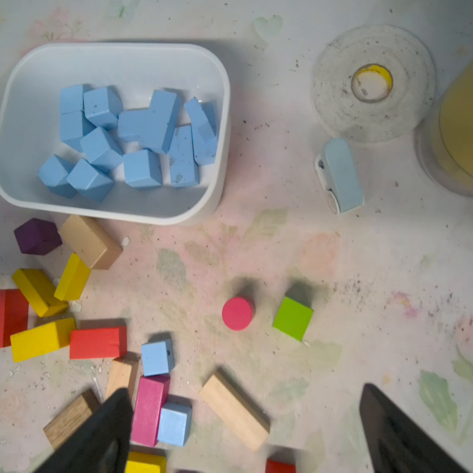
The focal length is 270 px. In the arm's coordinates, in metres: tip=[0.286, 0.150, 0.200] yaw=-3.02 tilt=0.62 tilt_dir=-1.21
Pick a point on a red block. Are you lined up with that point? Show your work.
Red block: pixel (97, 342)
Where the gripper would land if lowered vertically: (270, 323)
Gap right in the image: about -0.187 m
Gap up in the image: about -0.022 m
Image right, in the arm's axes = (cos(yaw), sin(yaw)) = (cos(-3.02), sin(-3.02)) = (-0.993, -0.121)
Image up, in the arm's axes = (-sin(yaw), cos(yaw)) = (0.121, -0.993)
Move = gap right * image right + gap up * image up = -0.187 * (-0.993, -0.121) + (-0.022) * (0.121, -0.993) = (0.183, 0.044) m
Goal = tip + move = (0.286, 0.150) + (0.183, 0.044) = (0.469, 0.194) m
Length of the move = sqrt(0.183^2 + 0.044^2) = 0.188 m
Lined up (within 0.02 m)? 0.188 >= 0.02, so no
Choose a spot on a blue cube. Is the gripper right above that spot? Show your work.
Blue cube: pixel (142, 168)
Where the gripper would land if lowered vertically: (270, 323)
Gap right in the image: about -0.136 m
Gap up in the image: about 0.153 m
Image right, in the arm's axes = (cos(yaw), sin(yaw)) = (cos(-3.02), sin(-3.02)) = (-0.993, -0.121)
Image up, in the arm's axes = (-sin(yaw), cos(yaw)) = (0.121, -0.993)
Move = gap right * image right + gap up * image up = -0.136 * (-0.993, -0.121) + 0.153 * (0.121, -0.993) = (0.154, -0.135) m
Goal = tip + move = (0.286, 0.150) + (0.154, -0.135) = (0.440, 0.015) m
Length of the move = sqrt(0.154^2 + (-0.135)^2) = 0.205 m
Lined up (within 0.02 m)? 0.205 >= 0.02, so no
